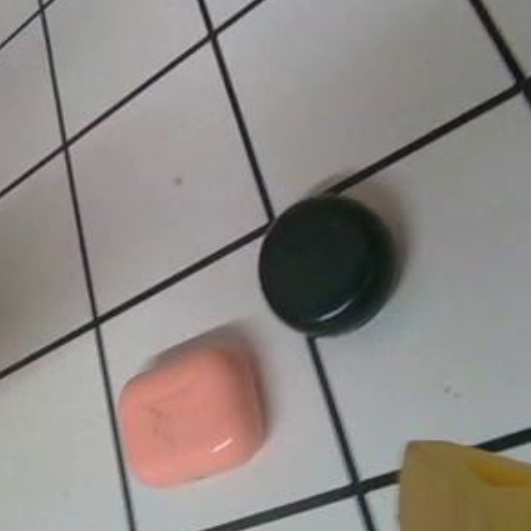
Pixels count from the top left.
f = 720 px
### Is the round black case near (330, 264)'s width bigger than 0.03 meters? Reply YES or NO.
YES.

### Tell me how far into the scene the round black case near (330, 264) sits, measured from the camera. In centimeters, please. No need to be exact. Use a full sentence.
The estimated depth of the round black case near (330, 264) from the camera is 24 centimeters.

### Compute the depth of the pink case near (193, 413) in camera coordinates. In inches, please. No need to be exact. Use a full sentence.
The camera is separated from the pink case near (193, 413) by 10 inches.

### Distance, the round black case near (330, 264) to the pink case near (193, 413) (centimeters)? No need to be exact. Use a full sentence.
As the crow flies, the round black case near (330, 264) to the pink case near (193, 413) is 7 centimeters.

